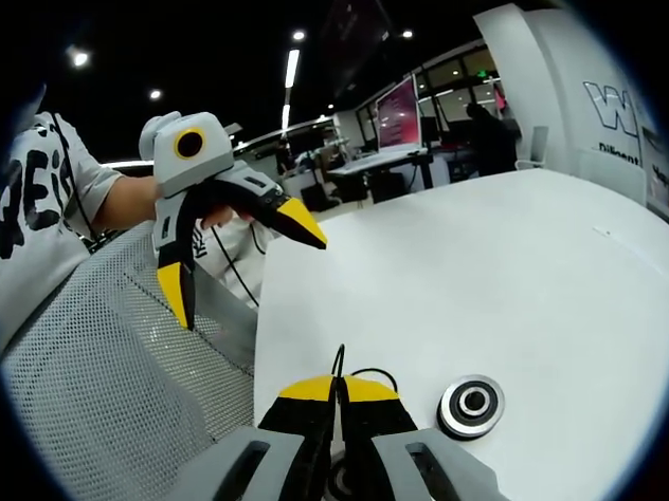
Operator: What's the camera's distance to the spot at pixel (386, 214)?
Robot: About 48.5 centimetres
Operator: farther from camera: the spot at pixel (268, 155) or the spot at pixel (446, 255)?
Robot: The spot at pixel (268, 155)
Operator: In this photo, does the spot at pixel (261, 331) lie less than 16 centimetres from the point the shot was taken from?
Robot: No
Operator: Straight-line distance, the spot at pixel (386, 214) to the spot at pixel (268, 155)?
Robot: About 404.3 centimetres
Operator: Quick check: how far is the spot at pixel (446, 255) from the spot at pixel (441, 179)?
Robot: About 158.9 centimetres
